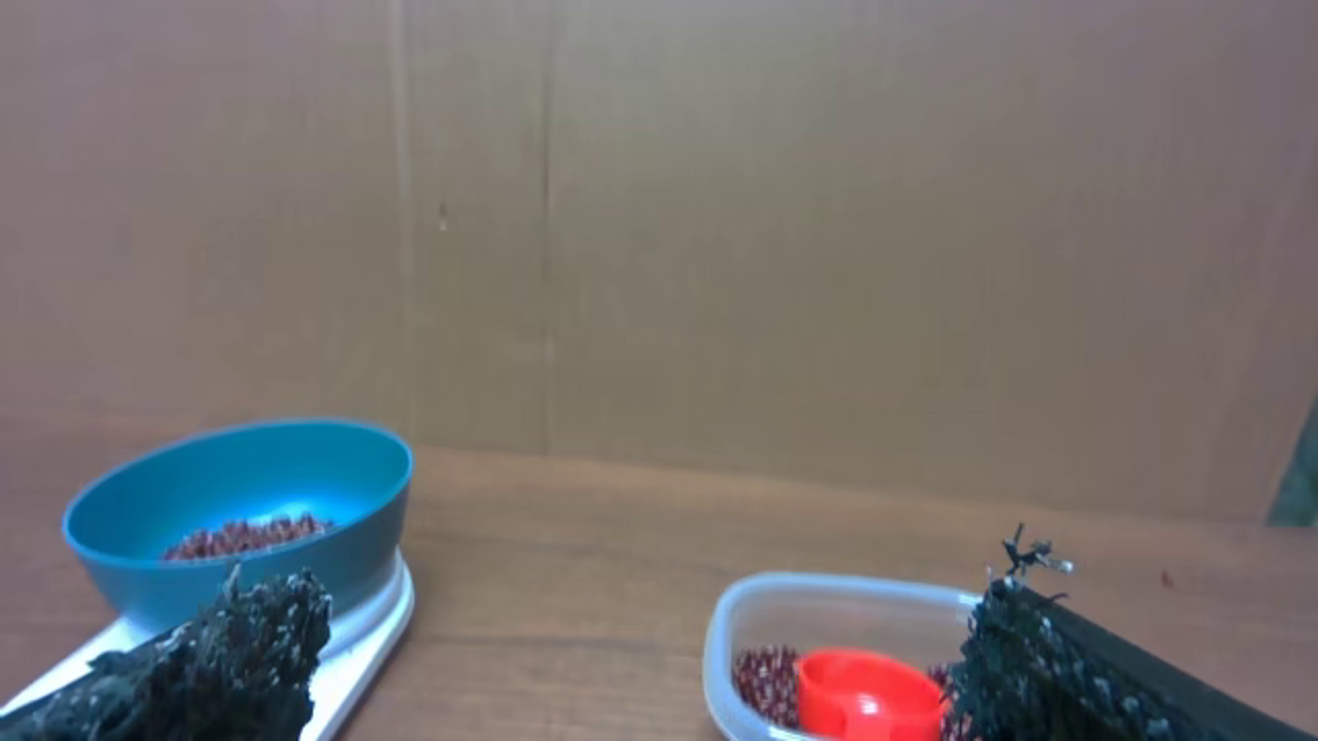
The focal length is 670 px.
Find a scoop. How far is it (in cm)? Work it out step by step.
Position in the image: (890, 698)
Edges: (800, 694), (942, 694)
Size in pixels = 942 - 800 = 142 px
True size ≈ 6.7 cm
Distance from the camera = focal length * true size / size in pixels = 670 * 6.7 / 142 = 31.6 cm
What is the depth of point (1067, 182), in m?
0.529
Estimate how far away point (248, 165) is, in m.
0.622
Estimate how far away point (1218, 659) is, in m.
0.417
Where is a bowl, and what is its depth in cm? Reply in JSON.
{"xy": [258, 472], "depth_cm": 43.9}
